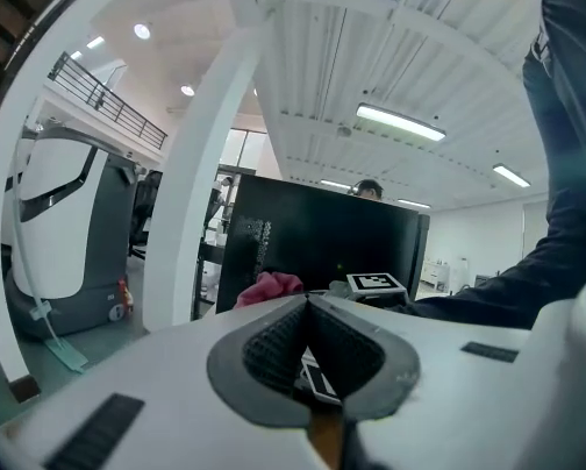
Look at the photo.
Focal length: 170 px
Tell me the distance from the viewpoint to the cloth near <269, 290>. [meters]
It's roughly 0.281 m from the lens.
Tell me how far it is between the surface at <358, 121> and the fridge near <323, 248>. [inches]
Straight line: 110.7 in.
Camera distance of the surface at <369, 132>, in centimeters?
About 247.0 cm.
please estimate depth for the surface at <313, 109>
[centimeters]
Depth: 226.2 cm.
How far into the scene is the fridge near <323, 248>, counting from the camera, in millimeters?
Close to 308 mm.
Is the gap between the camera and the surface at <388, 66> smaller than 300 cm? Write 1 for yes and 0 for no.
1
